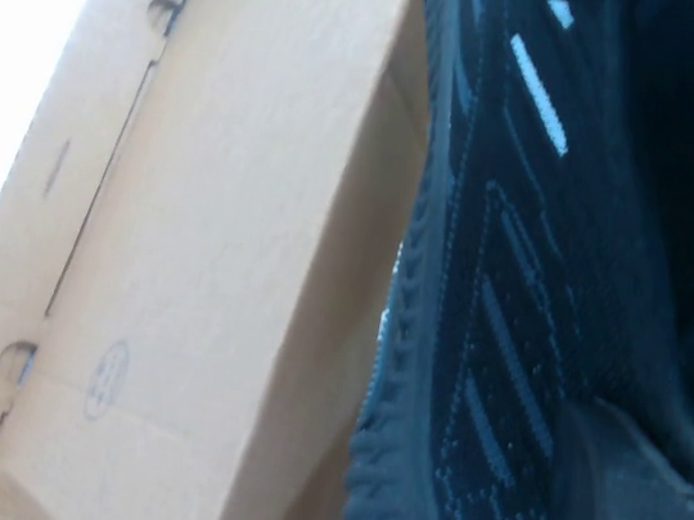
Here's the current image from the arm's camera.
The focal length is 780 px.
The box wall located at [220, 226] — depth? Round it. 0.27 meters
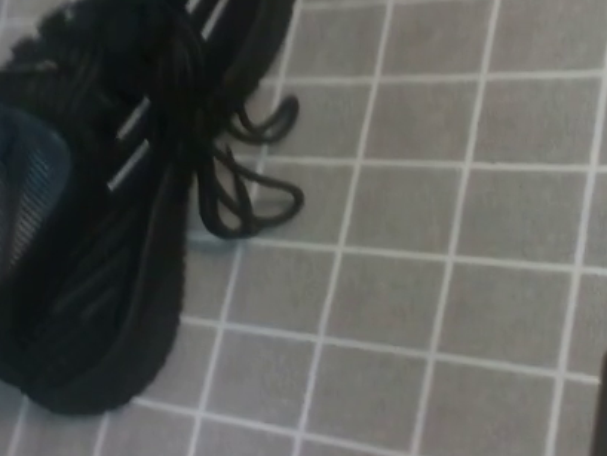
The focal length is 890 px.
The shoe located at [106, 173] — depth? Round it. 0.37 meters
